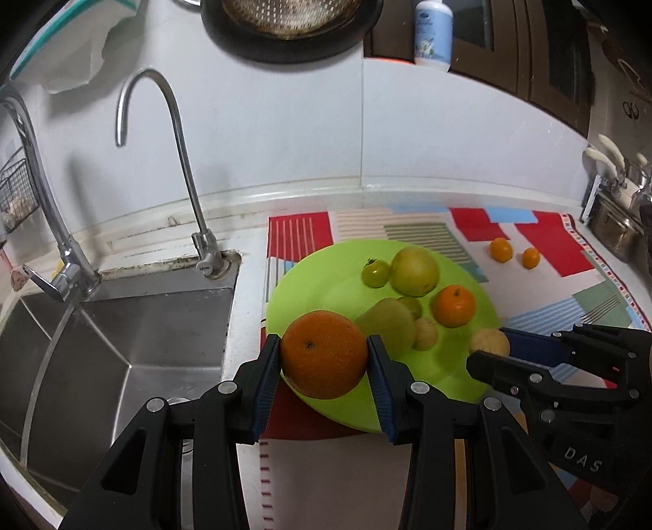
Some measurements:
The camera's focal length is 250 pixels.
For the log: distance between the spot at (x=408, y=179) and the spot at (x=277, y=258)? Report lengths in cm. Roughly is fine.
25
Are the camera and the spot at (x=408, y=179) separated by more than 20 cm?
Yes
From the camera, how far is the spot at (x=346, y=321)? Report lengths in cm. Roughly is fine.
11
